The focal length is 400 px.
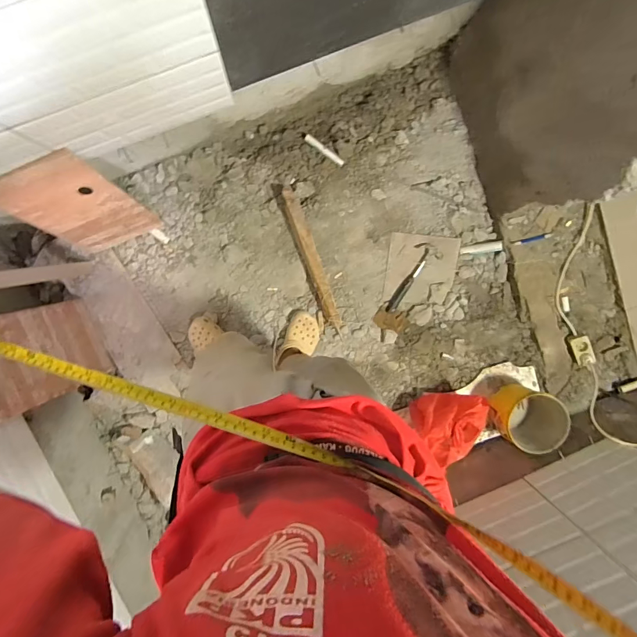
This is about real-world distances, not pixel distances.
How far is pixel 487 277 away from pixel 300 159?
781 millimetres

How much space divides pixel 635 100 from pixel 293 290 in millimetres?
981

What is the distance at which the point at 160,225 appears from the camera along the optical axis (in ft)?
4.169

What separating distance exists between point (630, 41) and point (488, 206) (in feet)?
2.108

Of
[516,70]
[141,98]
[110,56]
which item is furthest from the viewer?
[516,70]

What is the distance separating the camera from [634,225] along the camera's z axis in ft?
4.567

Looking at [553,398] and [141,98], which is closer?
[141,98]

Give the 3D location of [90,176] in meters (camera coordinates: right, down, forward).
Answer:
(-0.558, -0.346, 0.970)

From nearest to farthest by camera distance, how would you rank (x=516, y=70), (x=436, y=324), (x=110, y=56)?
(x=110, y=56), (x=516, y=70), (x=436, y=324)

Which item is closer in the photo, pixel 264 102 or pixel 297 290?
pixel 264 102

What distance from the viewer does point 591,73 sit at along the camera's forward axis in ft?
2.701

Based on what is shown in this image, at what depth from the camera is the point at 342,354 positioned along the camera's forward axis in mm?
1438

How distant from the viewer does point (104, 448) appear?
135.6 centimetres

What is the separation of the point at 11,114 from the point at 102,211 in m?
0.425

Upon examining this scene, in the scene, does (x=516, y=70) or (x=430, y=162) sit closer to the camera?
(x=516, y=70)

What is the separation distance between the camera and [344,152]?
131.1 centimetres

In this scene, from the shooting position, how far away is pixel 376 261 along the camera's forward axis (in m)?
1.384

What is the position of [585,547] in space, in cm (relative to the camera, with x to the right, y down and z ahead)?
(63.3, 54.3, 94.0)

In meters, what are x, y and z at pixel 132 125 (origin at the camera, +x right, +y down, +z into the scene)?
(-0.418, -0.434, 0.891)

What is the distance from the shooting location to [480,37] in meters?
1.078

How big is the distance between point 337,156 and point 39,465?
1.234 metres

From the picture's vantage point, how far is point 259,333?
4.544 ft

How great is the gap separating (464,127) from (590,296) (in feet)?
2.543
